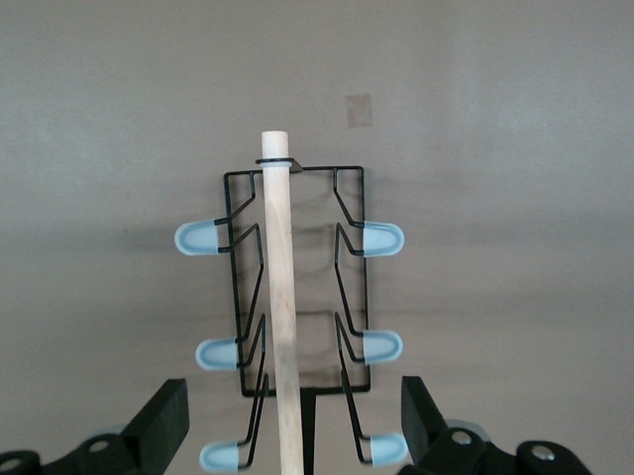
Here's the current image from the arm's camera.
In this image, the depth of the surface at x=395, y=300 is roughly 15.1 in.
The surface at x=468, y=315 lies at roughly 15.2 in from the camera.
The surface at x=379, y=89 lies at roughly 13.8 in from the camera.
